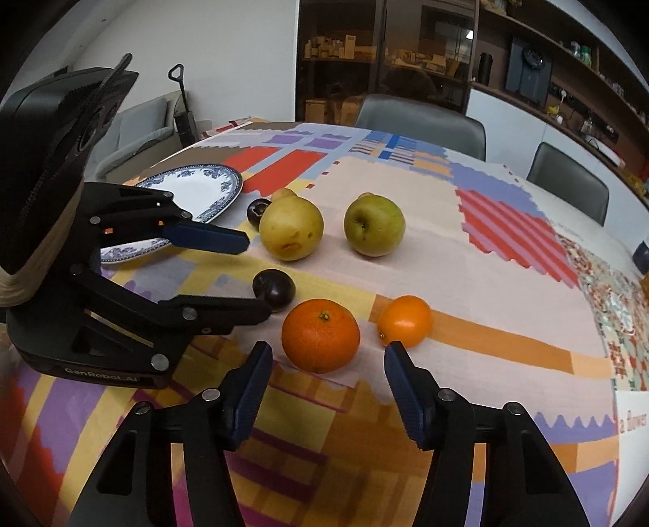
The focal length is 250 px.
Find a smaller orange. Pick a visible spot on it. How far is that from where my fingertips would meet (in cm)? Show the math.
Where the fingertips would meet: at (330, 348), depth ≈ 12.9 cm
Smaller orange: at (405, 321), depth ≈ 13.1 cm
Forward = object depth - fingertip depth = 13.1 - 12.9 = 0.2 cm
Right of the fingertips ≈ 4.1 cm
Down from the fingertips ≈ -1.4 cm
Distance = sqrt(forward^2 + right^2 + down^2) = sqrt(0.2^2 + 4.1^2 + (-1.4)^2) = 4.3 cm
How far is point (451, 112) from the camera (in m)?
0.52
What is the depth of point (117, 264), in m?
0.18
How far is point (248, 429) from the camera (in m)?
0.07
